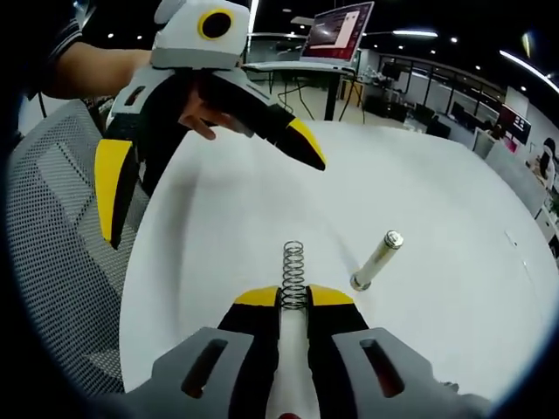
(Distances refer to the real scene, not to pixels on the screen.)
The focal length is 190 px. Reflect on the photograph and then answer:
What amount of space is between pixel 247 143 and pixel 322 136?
0.487 feet

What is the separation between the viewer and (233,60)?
0.12 m

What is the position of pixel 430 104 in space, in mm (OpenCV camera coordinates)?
(3698, -2664, 3108)

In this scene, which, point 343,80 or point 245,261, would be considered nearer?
point 245,261

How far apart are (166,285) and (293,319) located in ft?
0.33

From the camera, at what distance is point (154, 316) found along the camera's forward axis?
0.304ft

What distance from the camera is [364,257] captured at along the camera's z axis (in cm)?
14.5

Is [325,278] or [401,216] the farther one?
[401,216]

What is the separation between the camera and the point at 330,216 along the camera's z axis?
18.0 cm

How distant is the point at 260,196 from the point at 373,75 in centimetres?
520.1

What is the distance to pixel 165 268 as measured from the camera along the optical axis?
0.12 m

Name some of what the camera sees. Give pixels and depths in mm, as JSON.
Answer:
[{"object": "spring", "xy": [293, 265], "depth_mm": 138}, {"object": "pin", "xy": [378, 260], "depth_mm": 99}]

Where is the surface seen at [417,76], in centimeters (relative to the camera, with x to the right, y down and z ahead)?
(347.2, -347.3, 299.0)

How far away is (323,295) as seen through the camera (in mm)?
91

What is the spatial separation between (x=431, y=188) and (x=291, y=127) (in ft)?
0.83

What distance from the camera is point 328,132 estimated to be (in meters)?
0.37

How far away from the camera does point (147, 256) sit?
0.427 ft

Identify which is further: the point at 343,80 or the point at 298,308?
the point at 343,80
